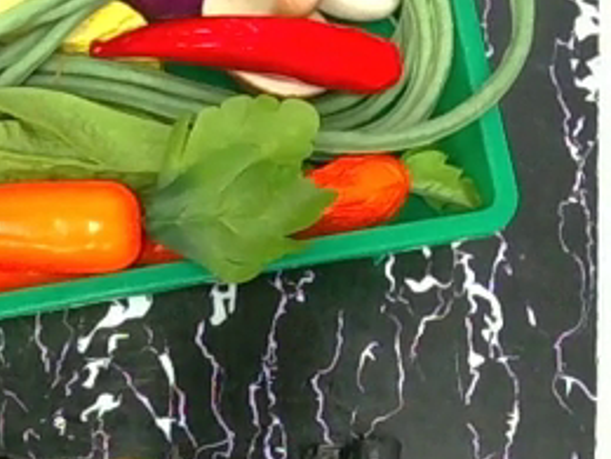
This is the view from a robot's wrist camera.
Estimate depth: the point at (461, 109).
47.1 cm
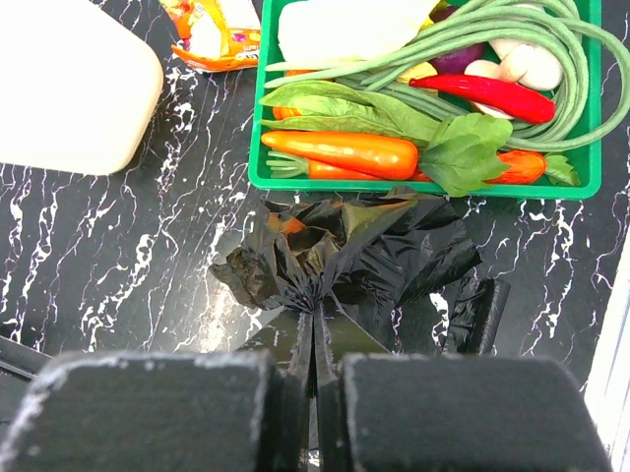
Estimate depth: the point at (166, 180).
52.9 cm
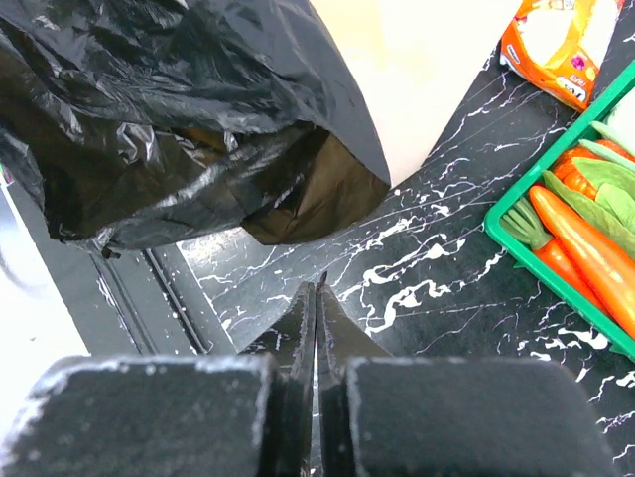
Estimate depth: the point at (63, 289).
48.4 cm
